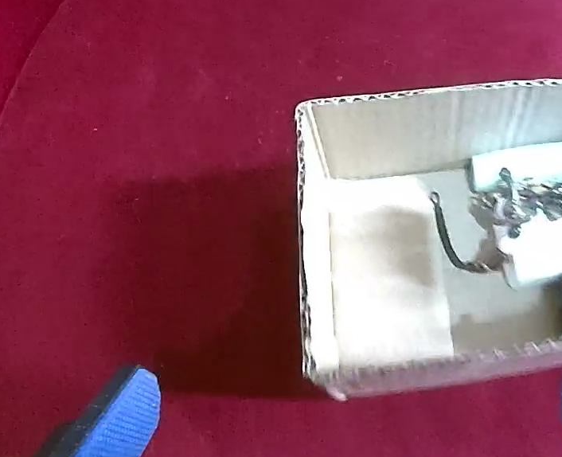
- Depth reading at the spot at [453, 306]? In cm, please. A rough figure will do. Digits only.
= 22
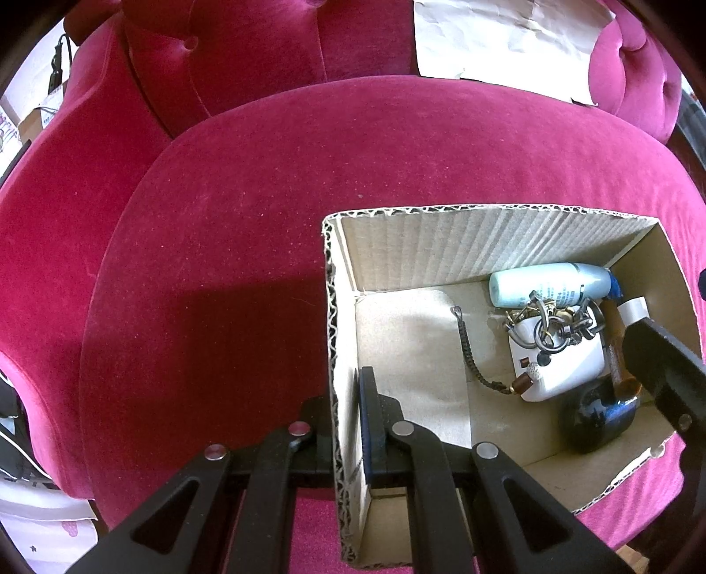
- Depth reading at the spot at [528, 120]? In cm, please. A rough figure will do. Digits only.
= 19
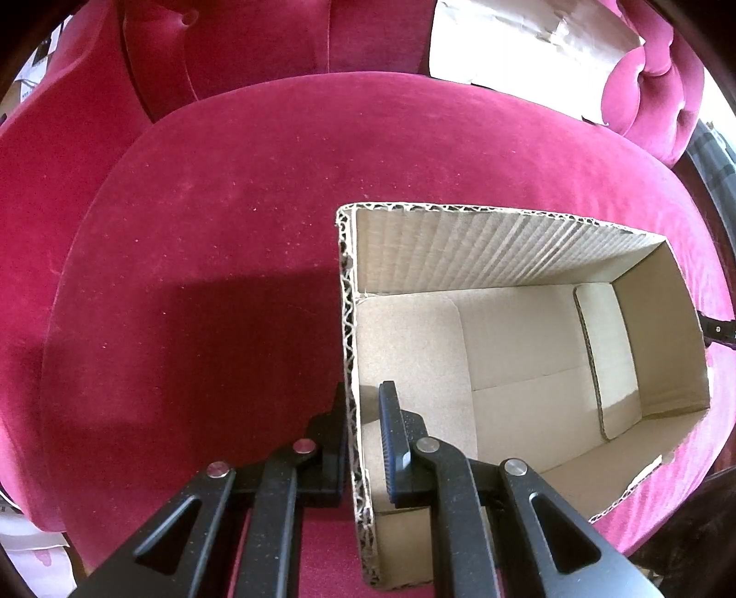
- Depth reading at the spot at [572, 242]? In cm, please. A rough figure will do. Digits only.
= 11
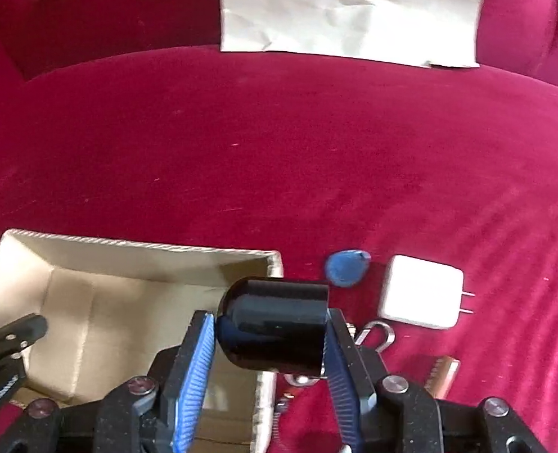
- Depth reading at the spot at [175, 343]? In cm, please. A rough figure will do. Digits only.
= 23
